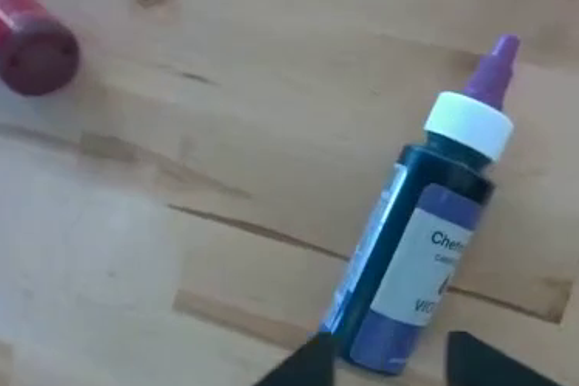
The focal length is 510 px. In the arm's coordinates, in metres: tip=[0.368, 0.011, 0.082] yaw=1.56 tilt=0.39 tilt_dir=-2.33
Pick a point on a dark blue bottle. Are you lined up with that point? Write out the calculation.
Dark blue bottle: at (414, 275)
Where the gripper would land: (440, 306)
Gap right in the image ≈ -0.008 m
Gap up in the image ≈ 0.011 m
Image right, in the arm's axes = (cos(yaw), sin(yaw)) = (cos(1.56), sin(1.56)) = (0.011, 1.000)
Image up, in the arm's axes = (-sin(yaw), cos(yaw)) = (-1.000, 0.011)
Move = gap right × image right + gap up × image up = -0.008 × (0.011, 1.000) + 0.011 × (-1.000, 0.011) = (-0.011, -0.008) m
Goal = tip + move = (0.368, 0.011) + (-0.011, -0.008) = (0.357, 0.003) m
Length of the move = √((-0.011)² + (-0.008)²) = 0.014 m
Lined up (within 0.02 m)? 0.014 < 0.02, so yes
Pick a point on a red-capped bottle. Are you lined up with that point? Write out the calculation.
Red-capped bottle: at (8, 28)
Where the gripper would land: (440, 306)
Gap right in the image ≈ -0.172 m
Gap up in the image ≈ 0.105 m
Image right, in the arm's axes = (cos(yaw), sin(yaw)) = (cos(1.56), sin(1.56)) = (0.011, 1.000)
Image up, in the arm's axes = (-sin(yaw), cos(yaw)) = (-1.000, 0.011)
Move = gap right × image right + gap up × image up = -0.172 × (0.011, 1.000) + 0.105 × (-1.000, 0.011) = (-0.107, -0.171) m
Goal = tip + move = (0.368, 0.011) + (-0.107, -0.171) = (0.261, -0.160) m
Length of the move = √((-0.107)² + (-0.171)²) = 0.202 m
Lined up (within 0.02 m)? 0.202 ≥ 0.02, so no
